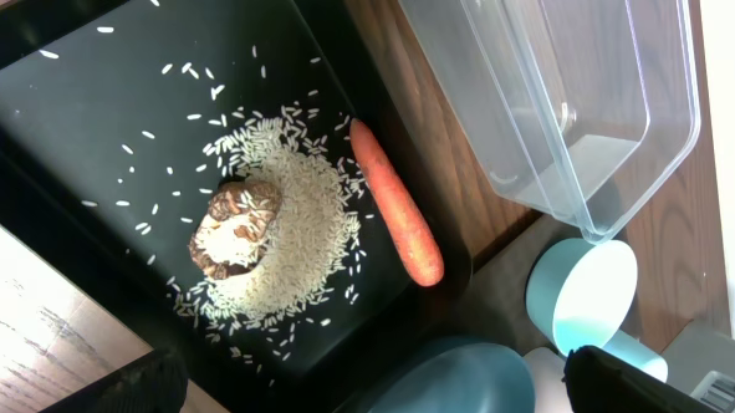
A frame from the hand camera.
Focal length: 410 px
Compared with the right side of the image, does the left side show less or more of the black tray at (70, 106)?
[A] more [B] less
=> A
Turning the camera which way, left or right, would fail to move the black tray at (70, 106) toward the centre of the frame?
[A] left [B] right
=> B
